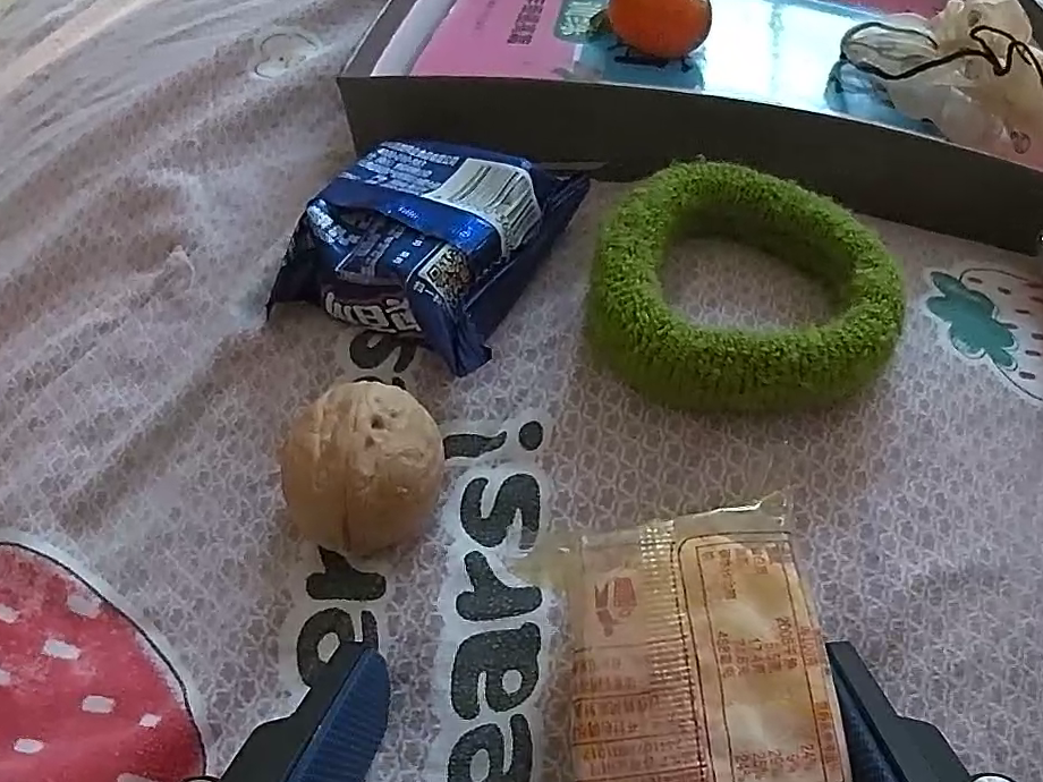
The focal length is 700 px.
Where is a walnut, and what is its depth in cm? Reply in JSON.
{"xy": [362, 469], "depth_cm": 11.9}
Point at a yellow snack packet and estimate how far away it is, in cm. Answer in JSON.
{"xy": [714, 780], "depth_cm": 8.6}
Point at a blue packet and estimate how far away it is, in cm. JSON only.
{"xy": [420, 248], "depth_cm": 14.5}
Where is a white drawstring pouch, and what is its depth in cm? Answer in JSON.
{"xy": [975, 67], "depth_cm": 19.5}
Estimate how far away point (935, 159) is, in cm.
17.5
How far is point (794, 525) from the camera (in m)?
0.135
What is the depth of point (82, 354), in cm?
14.7
